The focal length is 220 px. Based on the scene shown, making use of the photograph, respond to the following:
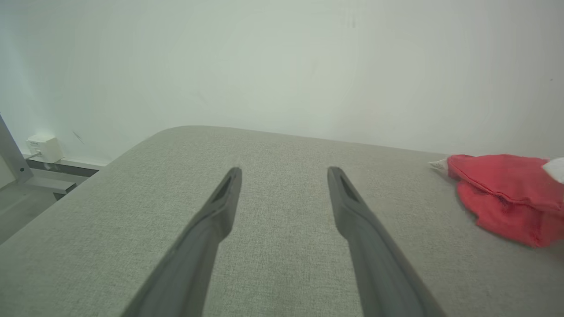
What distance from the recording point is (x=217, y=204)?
0.270 ft

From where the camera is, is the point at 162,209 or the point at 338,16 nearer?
the point at 162,209

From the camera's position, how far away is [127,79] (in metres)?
0.61

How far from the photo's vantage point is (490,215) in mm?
262

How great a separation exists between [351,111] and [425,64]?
218mm

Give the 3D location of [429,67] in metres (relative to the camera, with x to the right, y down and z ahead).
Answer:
(0.385, -0.266, 0.554)

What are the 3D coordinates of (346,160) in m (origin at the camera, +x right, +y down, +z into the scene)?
(0.112, -0.013, 0.380)

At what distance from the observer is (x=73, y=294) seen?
0.17 meters

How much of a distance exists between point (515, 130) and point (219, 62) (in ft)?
2.93

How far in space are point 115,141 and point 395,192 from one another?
85.2 cm

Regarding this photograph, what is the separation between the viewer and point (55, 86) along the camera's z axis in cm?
63.6

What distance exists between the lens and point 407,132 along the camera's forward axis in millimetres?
634

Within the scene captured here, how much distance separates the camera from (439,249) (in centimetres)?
23.5

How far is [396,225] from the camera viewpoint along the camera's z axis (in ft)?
0.84

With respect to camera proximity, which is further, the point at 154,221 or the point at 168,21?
the point at 168,21

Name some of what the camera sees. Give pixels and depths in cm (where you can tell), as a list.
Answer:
- garment (507, 193): 26.1 cm
- white box (42, 147)

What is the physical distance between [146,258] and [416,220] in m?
0.31

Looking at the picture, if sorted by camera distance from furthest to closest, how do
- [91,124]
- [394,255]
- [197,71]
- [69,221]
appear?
[91,124], [197,71], [69,221], [394,255]
